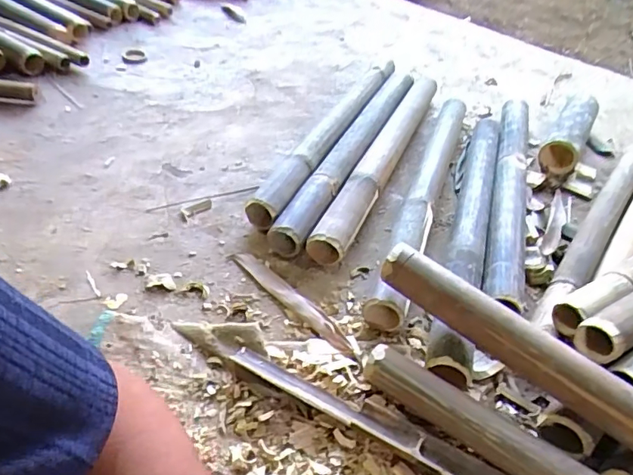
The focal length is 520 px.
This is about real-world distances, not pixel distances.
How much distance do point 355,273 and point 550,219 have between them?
13.90 inches

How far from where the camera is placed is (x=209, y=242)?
30.61 inches

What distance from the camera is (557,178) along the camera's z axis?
3.243ft

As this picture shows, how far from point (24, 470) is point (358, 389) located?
1.462 feet

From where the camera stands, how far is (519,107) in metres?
1.080

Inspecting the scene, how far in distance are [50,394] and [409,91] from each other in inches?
39.78

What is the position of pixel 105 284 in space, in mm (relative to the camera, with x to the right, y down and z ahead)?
(-283, 63, 694)

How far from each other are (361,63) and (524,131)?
1.386 feet

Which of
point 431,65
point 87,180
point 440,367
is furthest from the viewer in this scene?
point 431,65

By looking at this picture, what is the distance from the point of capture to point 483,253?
0.743 meters

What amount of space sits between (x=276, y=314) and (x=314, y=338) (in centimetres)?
6.1

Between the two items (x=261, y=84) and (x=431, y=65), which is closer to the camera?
(x=261, y=84)

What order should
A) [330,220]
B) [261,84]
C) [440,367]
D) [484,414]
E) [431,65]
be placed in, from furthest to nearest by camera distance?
[431,65]
[261,84]
[330,220]
[440,367]
[484,414]

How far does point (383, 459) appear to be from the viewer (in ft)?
1.805

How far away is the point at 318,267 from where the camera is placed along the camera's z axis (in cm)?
76.0

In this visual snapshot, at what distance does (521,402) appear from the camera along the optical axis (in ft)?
2.053

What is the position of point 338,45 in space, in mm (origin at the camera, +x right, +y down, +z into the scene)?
(57, -500, 1345)

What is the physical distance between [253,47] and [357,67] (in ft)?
0.862

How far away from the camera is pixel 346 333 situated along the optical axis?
66.9 centimetres

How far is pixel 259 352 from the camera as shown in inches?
24.35

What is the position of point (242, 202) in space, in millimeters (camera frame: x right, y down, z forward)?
(-120, -57, 839)

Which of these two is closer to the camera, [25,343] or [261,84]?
[25,343]

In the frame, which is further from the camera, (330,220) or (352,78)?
(352,78)
